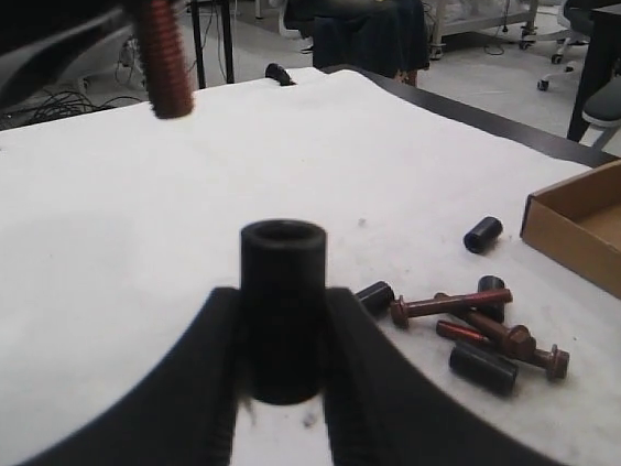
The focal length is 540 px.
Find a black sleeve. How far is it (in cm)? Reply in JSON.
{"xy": [281, 306], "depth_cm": 10.4}
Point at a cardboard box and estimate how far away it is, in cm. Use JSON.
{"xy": [578, 247], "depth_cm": 38.8}
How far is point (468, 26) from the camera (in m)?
3.33
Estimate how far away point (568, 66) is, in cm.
306.5
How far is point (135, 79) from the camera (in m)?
2.89
